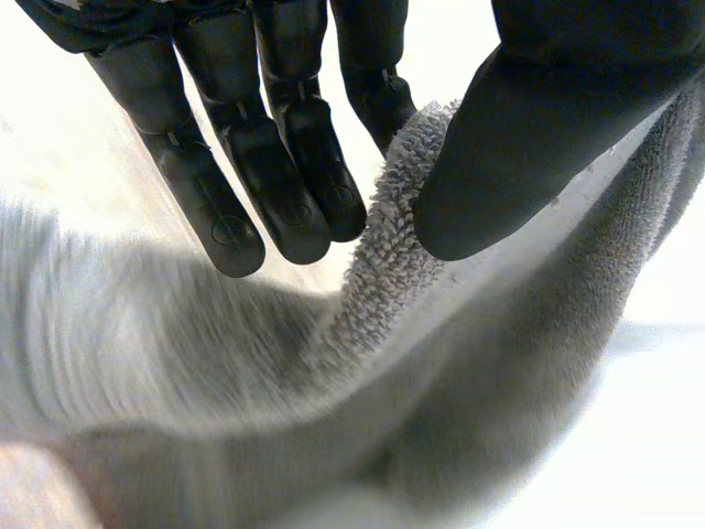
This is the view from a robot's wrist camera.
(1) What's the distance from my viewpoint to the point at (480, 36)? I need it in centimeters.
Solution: Maybe 86.2 centimeters.
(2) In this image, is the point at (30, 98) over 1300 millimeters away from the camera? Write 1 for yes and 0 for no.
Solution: 0
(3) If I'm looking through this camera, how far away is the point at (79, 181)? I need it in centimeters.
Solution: Somewhere near 53.8 centimeters.
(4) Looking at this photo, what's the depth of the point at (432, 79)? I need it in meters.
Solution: Its depth is about 0.799 meters.
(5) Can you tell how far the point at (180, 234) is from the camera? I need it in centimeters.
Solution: 57.9 centimeters.
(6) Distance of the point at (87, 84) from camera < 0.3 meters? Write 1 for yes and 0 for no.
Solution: 0
